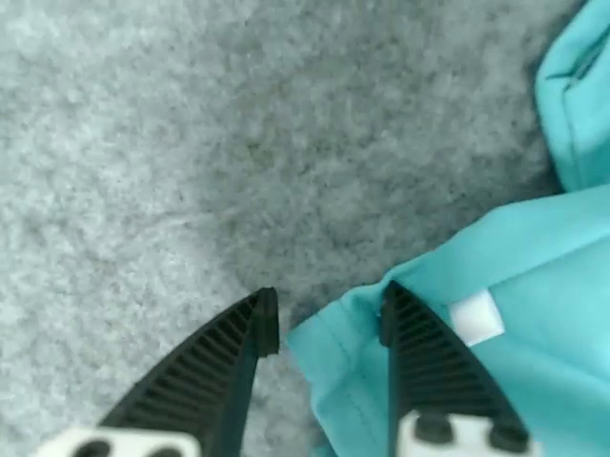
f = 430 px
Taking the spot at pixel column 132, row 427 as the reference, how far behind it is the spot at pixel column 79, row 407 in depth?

53 millimeters

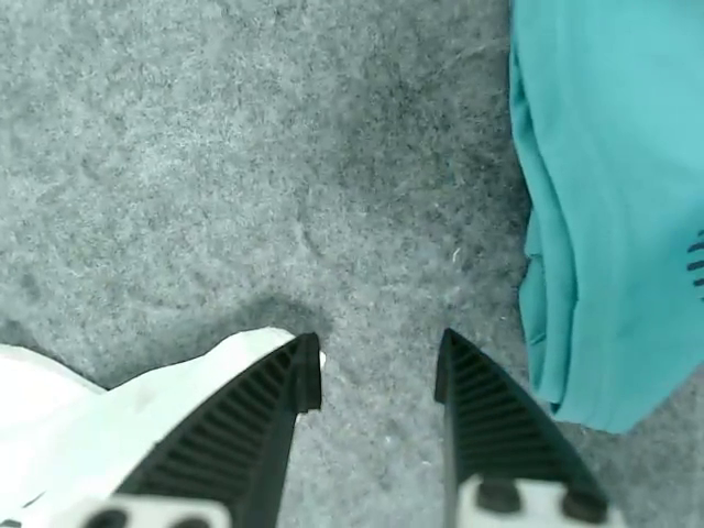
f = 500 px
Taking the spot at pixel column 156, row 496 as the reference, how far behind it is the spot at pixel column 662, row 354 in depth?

93 millimeters

